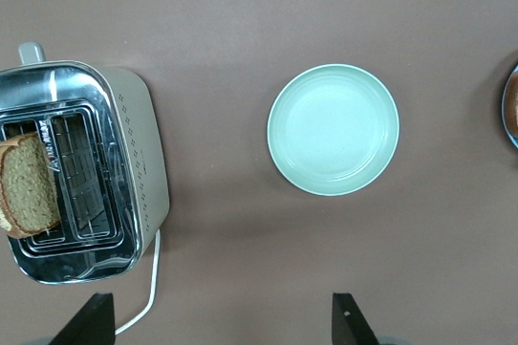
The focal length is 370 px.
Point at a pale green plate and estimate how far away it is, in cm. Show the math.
Pixel: (333, 130)
Endpoints: (267, 130), (399, 130)
Size in pixels = 399 - 267 = 132 px
Physical size ≈ 19.9 cm
Depth = focal length × physical size / size in pixels = 370 × 19.9 / 132 = 55.8 cm
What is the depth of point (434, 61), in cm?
55.9
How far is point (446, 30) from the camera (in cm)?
55.0
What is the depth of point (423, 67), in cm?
56.0
